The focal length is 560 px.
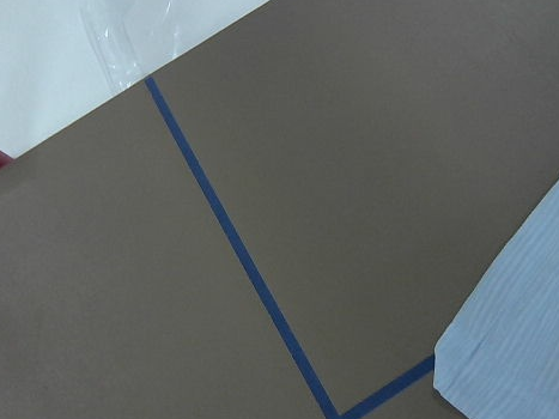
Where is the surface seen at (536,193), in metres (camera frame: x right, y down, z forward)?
(0.218, -0.014, 0.459)

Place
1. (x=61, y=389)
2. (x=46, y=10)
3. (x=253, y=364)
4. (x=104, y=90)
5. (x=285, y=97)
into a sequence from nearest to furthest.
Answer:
(x=253, y=364) < (x=61, y=389) < (x=285, y=97) < (x=104, y=90) < (x=46, y=10)

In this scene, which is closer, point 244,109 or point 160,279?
point 160,279

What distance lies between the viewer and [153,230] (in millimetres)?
538

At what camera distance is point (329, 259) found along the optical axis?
1.590 ft

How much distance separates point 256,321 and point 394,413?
13.5 cm

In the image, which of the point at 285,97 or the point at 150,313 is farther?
the point at 285,97

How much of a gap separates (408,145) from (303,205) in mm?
111

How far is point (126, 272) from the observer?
1.737 feet

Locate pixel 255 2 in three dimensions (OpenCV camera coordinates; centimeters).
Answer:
(-3.2, -27.5, 74.1)

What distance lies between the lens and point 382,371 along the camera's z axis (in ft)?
1.447

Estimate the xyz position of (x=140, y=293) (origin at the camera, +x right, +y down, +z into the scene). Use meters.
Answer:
(-0.126, 0.077, 0.518)

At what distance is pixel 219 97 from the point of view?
1.883ft

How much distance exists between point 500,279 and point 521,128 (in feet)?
0.459

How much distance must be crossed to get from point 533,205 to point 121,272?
373 mm

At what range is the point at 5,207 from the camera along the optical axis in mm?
590

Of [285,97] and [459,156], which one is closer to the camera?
[459,156]

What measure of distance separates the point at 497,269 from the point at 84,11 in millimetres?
675

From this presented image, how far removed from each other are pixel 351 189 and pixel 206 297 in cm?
16.1

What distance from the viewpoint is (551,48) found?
50.2cm

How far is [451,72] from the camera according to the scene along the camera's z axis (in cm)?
51.9

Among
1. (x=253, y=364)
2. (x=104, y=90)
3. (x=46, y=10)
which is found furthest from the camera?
(x=46, y=10)

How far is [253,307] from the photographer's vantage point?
48.7cm
